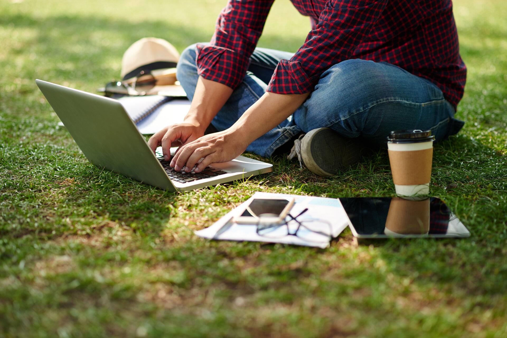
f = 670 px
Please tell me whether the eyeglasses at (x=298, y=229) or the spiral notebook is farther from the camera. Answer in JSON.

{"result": "spiral notebook"}

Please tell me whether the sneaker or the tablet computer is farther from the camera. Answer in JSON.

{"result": "sneaker"}

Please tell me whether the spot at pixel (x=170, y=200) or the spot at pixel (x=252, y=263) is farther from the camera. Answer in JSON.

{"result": "spot at pixel (x=170, y=200)"}

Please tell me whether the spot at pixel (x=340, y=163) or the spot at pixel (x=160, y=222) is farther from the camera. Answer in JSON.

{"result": "spot at pixel (x=340, y=163)"}

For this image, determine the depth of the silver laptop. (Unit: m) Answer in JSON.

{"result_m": 1.29}

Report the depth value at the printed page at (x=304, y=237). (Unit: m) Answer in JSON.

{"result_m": 1.17}

